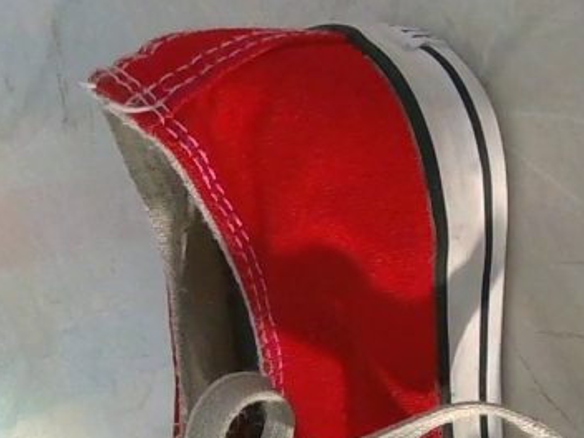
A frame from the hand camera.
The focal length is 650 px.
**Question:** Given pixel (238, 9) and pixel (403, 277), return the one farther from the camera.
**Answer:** pixel (238, 9)

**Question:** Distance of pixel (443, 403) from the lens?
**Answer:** 13.7 centimetres

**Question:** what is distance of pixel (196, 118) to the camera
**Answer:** 11.6 centimetres

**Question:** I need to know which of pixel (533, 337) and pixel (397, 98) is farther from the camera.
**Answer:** pixel (533, 337)

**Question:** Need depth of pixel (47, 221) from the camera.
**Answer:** 33.9 centimetres

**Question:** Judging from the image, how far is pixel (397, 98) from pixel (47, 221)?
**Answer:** 25.7 centimetres

